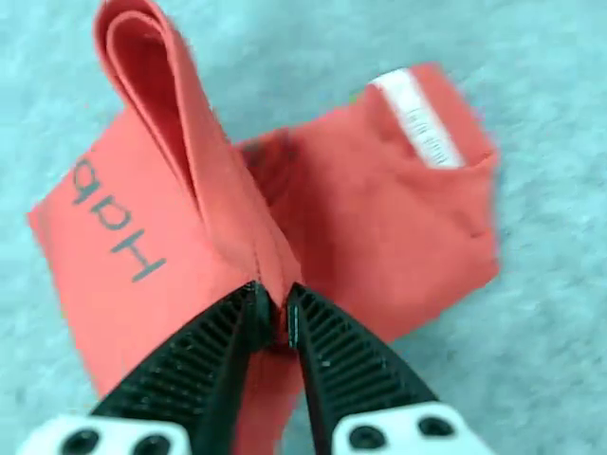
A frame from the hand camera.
Say how far the point at x=582, y=382 is from the point at x=88, y=28. Report lengths in cm. Use a full sentence.

Taking depth into account, the point at x=582, y=382 and the point at x=88, y=28 are 28.2 cm apart.

What distance is there between the point at x=581, y=340 and the point at x=245, y=39 in cm? Use a full sentence.

The actual distance between the point at x=581, y=340 and the point at x=245, y=39 is close to 21.1 cm.

What's the spatial distance between the point at x=261, y=101 and the point at x=294, y=84 in cm? Use a full sentence.

The estimated distance from the point at x=294, y=84 to the point at x=261, y=101 is 1.7 cm.

depth from camera for the point at x=294, y=84
Report lengths in cm. Use a full sentence.

Along the camera's viewing axis, the point at x=294, y=84 is 20.0 cm out.

Estimate the distance between the camera and the point at x=586, y=249. Report lengths in cm. Use a full sentence.

The range from the camera to the point at x=586, y=249 is 20.4 cm.

the point at x=88, y=28 further than 8.8 cm from cam
True or false?

true

Need depth of the point at x=582, y=382 from the camera. Report lengths in cm. Use a full sentence.

The distance from the camera to the point at x=582, y=382 is 20.3 cm.

How far away from the viewer does the point at x=245, y=39 sit in cm? Use a full sentence.

Looking through the camera, the point at x=245, y=39 is about 20.0 cm away.

